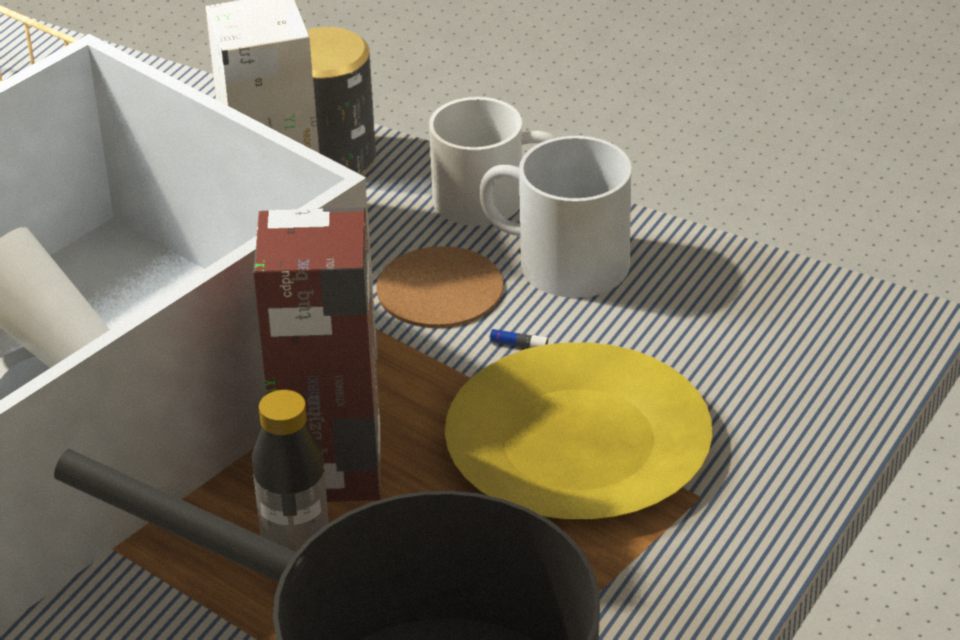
Operator: What's the as-the-crow-flies distance from the coaster at (439, 287) to the box at (323, 336) in meters?
Robot: 0.29 meters
Operator: Checking: how far is the cup at (42, 301) from my camera right now in meters?
Robot: 1.72 meters
Operator: Compute the depth of the spot at (946, 103) in camera coordinates. Measure in meters.
Robot: 3.69 meters
Operator: Compute the depth of the spot at (674, 548) in camera coordinates. Measure in meters.
Robot: 1.68 meters
